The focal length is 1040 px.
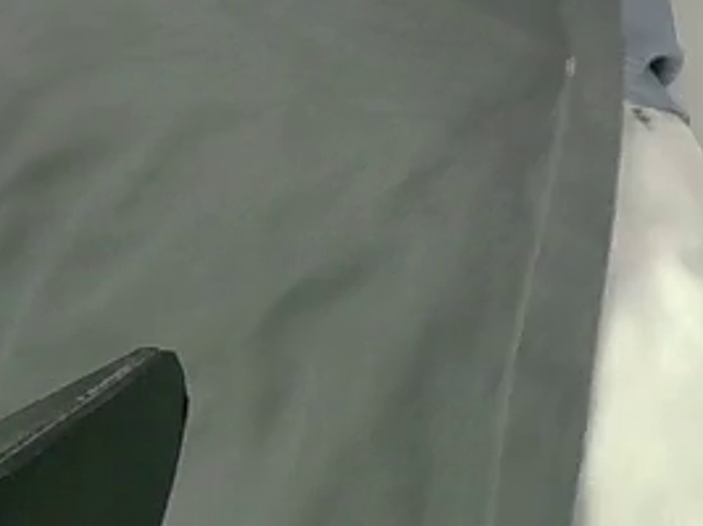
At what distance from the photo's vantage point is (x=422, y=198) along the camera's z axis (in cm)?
30.2

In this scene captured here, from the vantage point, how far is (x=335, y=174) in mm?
312

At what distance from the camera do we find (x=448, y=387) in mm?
279

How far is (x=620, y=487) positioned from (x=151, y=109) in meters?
0.189

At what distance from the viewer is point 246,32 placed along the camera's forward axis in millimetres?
343

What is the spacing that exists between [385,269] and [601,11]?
0.365 feet

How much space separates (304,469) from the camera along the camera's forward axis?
279mm

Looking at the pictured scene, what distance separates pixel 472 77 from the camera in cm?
31.8

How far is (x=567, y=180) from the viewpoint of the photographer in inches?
11.77

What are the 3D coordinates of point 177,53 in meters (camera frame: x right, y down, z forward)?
(-0.056, -0.069, 0.348)

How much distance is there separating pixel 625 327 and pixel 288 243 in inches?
3.93

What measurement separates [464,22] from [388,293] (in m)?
0.096

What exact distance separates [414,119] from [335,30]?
0.044 meters

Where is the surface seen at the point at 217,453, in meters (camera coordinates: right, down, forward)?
(-0.035, 0.051, 0.288)

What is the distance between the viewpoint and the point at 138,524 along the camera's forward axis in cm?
13.8

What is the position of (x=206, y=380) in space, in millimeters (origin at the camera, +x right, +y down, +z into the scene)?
(-40, 33, 299)

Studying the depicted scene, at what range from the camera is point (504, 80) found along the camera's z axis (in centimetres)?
31.6

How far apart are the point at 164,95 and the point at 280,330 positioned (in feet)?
0.310
